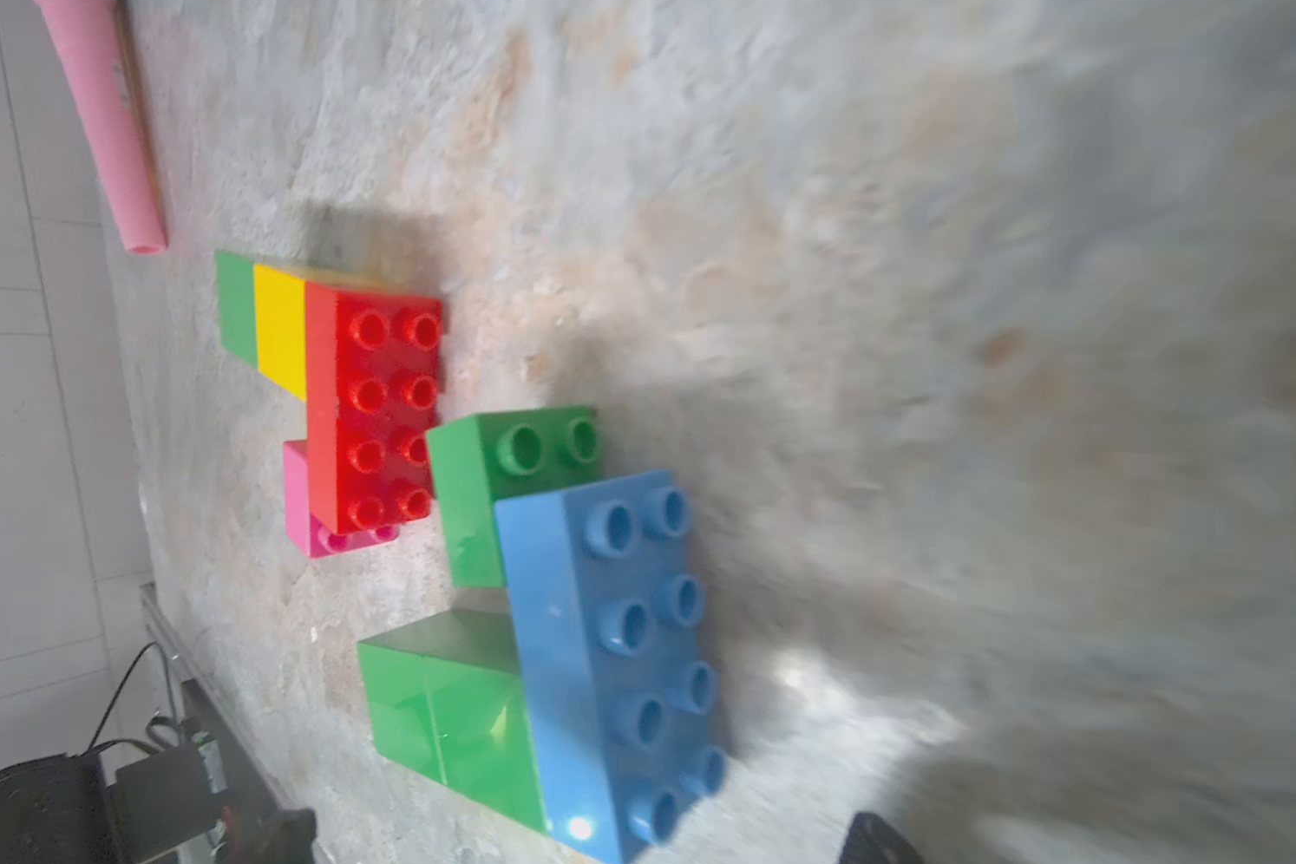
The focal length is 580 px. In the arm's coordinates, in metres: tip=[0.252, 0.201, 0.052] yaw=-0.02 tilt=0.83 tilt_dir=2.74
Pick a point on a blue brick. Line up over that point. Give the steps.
Blue brick: pixel (600, 655)
Spot straight below the gripper: (602, 815)
Offset right in the image ≈ -0.003 m
Offset up in the image ≈ 0.026 m
Image right, in the arm's axes = (cos(yaw), sin(yaw)) = (cos(-0.02), sin(-0.02)) = (1.000, -0.020)
Image up, in the arm's axes = (-sin(yaw), cos(yaw)) = (0.020, 1.000)
Move = offset right · image right + offset up · image up = -0.003 · (1.000, -0.020) + 0.026 · (0.020, 1.000) = (-0.002, 0.026) m
Target = tip + move = (0.252, 0.201) + (-0.002, 0.026) = (0.250, 0.227) m
Length of the move = √((-0.002)² + 0.026²) = 0.026 m
Lined up before the move (within 0.02 m)? 0.026 ≥ 0.02, so no
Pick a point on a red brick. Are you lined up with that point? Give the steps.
Red brick: pixel (383, 402)
Spot straight below the gripper: (602, 815)
Offset right in the image ≈ -0.095 m
Offset up in the image ≈ 0.062 m
Image right, in the arm's axes = (cos(yaw), sin(yaw)) = (cos(-0.02), sin(-0.02)) = (1.000, -0.020)
Image up, in the arm's axes = (-sin(yaw), cos(yaw)) = (0.020, 1.000)
Move = offset right · image right + offset up · image up = -0.095 · (1.000, -0.020) + 0.062 · (0.020, 1.000) = (-0.094, 0.064) m
Target = tip + move = (0.252, 0.201) + (-0.094, 0.064) = (0.158, 0.265) m
Length of the move = √((-0.094)² + 0.064²) = 0.114 m
Lined up (within 0.02 m)? 0.114 ≥ 0.02, so no
